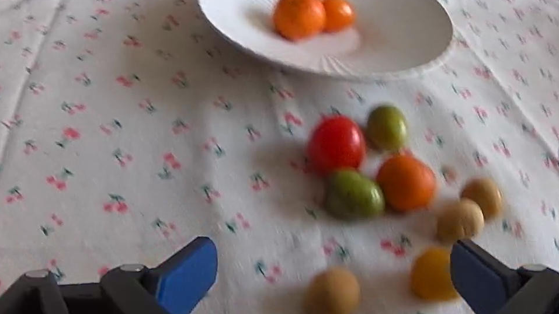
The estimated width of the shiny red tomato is 3.4 cm.
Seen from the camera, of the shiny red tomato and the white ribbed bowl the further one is the white ribbed bowl.
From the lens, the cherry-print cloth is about 25.2 cm away.
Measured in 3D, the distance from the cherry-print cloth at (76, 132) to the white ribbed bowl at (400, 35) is 27.0 cm.
